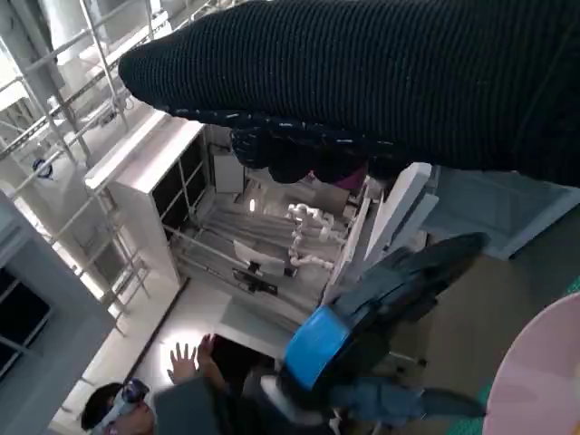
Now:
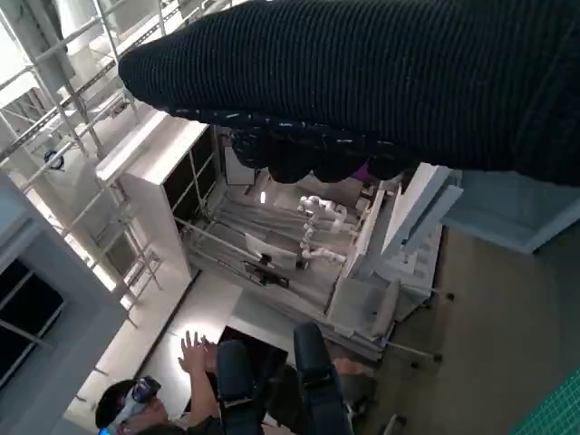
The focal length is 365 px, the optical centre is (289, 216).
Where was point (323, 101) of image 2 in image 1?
on the gripper
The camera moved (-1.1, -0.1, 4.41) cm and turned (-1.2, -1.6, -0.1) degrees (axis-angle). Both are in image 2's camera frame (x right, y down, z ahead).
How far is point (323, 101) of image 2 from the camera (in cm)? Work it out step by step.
Same point in image 1: it moves with the camera, so can't triangulate
Depth ~ 7.2 cm
